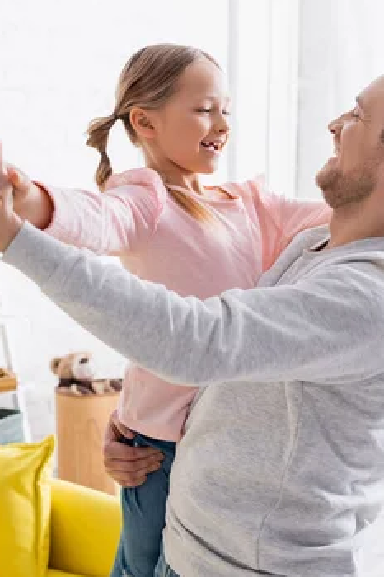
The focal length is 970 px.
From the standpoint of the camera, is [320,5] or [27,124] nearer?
[27,124]

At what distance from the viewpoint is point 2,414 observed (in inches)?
145

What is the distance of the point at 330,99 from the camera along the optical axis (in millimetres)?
5020

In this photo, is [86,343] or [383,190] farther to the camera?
[86,343]

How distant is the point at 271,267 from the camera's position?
4.34 feet

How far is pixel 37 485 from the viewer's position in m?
2.15

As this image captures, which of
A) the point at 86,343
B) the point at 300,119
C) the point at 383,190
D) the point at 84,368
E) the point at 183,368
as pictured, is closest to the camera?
the point at 183,368

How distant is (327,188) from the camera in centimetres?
116

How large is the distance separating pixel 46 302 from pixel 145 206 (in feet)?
9.65

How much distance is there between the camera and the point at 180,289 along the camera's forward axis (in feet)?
4.39

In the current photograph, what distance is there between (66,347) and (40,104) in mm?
1055

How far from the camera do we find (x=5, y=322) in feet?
12.3

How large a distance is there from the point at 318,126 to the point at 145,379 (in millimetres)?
3919

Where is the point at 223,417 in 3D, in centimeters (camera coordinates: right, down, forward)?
(4, 15, 116)

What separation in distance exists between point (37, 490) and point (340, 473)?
119 cm

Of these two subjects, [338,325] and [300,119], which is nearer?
[338,325]

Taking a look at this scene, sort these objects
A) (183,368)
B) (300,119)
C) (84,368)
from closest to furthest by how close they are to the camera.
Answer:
(183,368)
(84,368)
(300,119)

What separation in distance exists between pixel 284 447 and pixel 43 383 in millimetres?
3207

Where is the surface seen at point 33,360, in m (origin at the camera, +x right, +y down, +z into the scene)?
(-0.68, 0.31, 4.18)

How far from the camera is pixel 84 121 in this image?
4.24 m

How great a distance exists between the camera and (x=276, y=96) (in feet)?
16.6

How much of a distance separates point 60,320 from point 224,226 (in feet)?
9.57

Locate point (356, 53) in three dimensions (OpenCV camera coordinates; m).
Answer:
(0.82, -1.17, 4.87)
